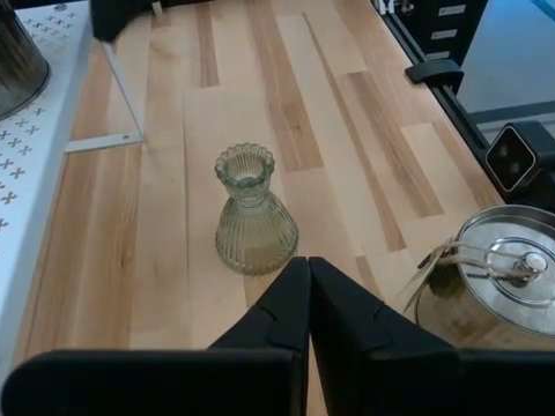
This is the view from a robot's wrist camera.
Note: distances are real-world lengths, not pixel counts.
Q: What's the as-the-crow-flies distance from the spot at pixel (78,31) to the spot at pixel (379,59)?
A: ~32.5 cm
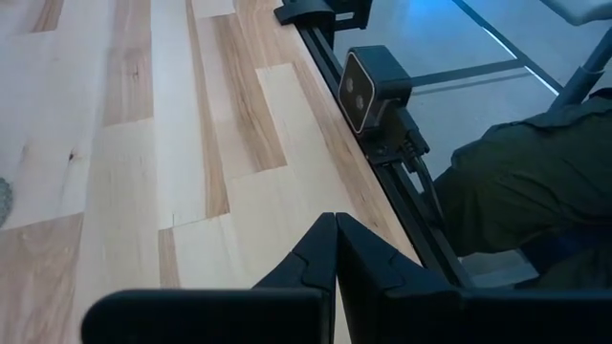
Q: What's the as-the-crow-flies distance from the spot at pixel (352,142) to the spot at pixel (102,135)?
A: ~18.3 cm
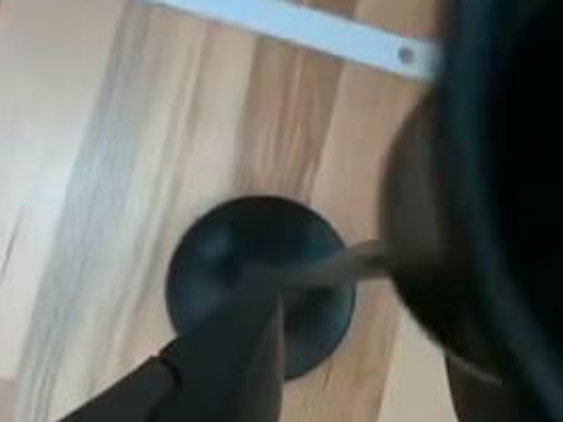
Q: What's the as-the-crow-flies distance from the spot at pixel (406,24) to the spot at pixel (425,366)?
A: ~14.3 cm
